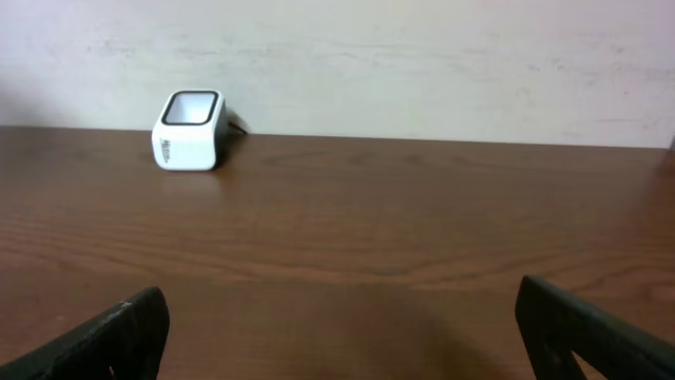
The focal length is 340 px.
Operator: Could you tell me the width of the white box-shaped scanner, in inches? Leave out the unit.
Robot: 3.5
